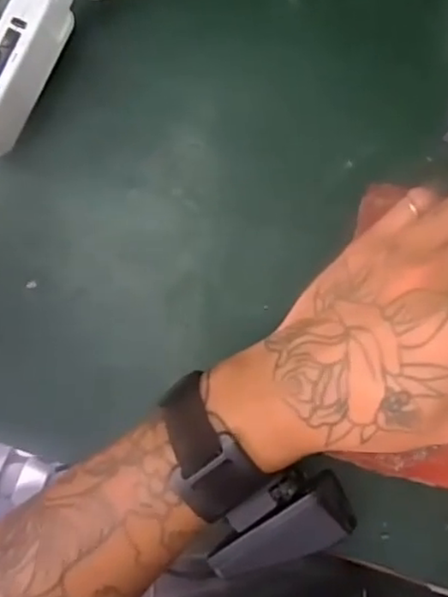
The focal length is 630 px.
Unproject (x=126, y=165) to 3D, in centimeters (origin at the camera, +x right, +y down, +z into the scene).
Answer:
(-6.0, -8.3, 38.4)

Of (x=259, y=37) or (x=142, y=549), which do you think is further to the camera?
(x=259, y=37)

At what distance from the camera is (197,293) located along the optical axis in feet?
1.222

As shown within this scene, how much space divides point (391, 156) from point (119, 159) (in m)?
0.165

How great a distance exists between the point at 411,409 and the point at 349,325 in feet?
0.142

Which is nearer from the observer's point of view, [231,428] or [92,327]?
[231,428]

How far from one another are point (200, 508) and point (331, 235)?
164 millimetres

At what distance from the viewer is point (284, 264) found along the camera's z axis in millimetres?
365

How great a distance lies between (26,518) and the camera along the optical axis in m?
0.312

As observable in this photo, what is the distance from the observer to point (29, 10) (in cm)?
34.3

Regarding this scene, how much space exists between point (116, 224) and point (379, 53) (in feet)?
0.632

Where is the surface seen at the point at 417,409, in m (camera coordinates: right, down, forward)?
(0.081, 0.046, 0.268)

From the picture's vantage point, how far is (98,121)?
386 millimetres

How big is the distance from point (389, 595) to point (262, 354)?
29.6cm

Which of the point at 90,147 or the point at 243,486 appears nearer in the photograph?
the point at 243,486

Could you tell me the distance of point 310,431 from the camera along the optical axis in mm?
285

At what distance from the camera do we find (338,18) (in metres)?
0.367

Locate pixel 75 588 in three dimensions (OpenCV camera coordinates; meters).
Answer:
(-0.065, 0.127, 0.299)

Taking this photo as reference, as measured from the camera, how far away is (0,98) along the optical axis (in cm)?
34.5

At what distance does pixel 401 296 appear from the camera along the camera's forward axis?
27.0cm

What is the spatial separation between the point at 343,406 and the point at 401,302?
5.1 cm
